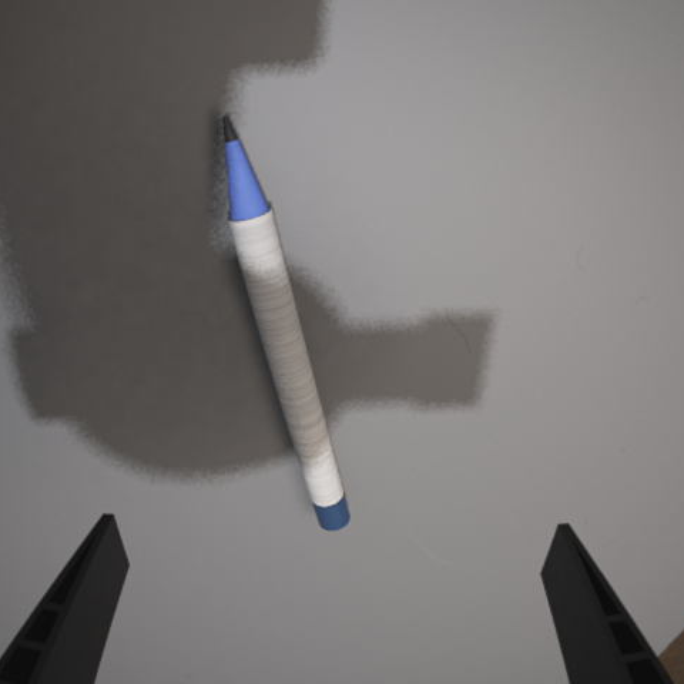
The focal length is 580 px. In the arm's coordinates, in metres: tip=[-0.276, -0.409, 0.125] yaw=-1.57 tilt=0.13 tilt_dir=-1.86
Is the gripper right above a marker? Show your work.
Marker: pixel (282, 334)
Where the gripper would land: (310, 376)
Error right in the image: about -0.008 m
Error up in the image: about 0.016 m
Image right, in the arm's axes = (cos(yaw), sin(yaw)) = (cos(-1.57), sin(-1.57)) = (0.001, -1.000)
Image up, in the arm's axes = (-sin(yaw), cos(yaw)) = (1.000, 0.001)
Move = error right * image right + error up * image up = -0.008 * (0.001, -1.000) + 0.016 * (1.000, 0.001) = (0.016, 0.008) m
Goal = tip + move = (-0.276, -0.409) + (0.016, 0.008) = (-0.260, -0.401) m
Length of the move = sqrt(0.016^2 + 0.008^2) = 0.018 m
Lined up (within 0.02 m)? 0.018 < 0.02, so yes
